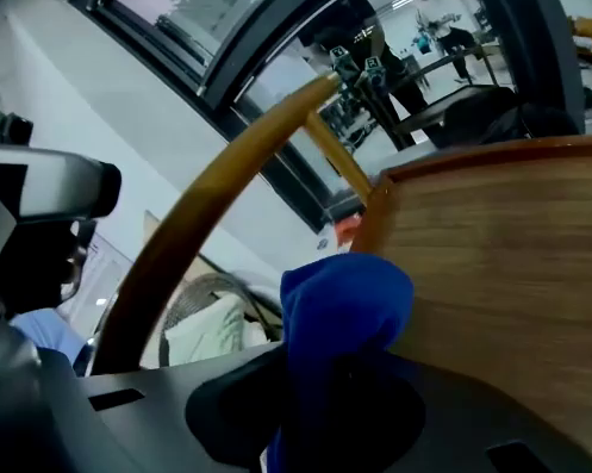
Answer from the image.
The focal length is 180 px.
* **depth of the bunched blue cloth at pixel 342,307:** 84 mm.
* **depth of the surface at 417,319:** 92 mm.
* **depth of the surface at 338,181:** 989 mm.
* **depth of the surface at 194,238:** 91 mm.
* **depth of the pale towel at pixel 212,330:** 535 mm.
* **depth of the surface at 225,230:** 493 mm.
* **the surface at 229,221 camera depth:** 507 mm.
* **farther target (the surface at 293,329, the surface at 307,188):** The surface at 307,188.
